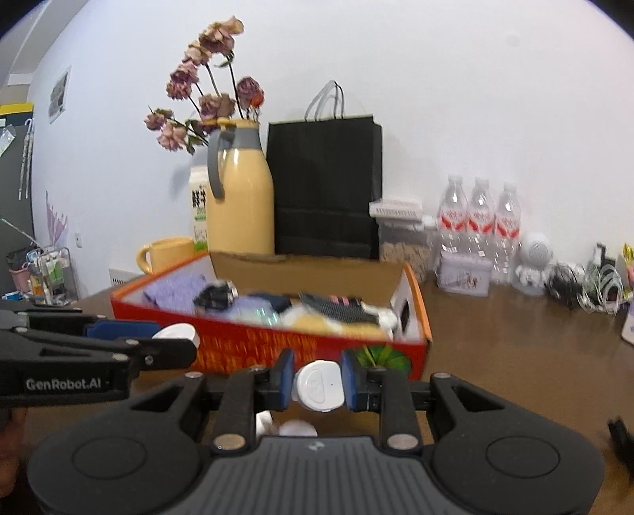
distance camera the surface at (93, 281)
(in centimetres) Roughly 127.9 cm from the viewpoint.
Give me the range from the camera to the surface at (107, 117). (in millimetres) That's 918 mm.
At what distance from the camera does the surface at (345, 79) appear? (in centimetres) It's 58.2 cm away.
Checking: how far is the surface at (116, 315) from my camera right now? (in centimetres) Roughly 27.2 cm.
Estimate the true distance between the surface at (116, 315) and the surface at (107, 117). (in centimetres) That's roughly 125.8 cm.
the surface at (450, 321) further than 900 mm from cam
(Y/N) N
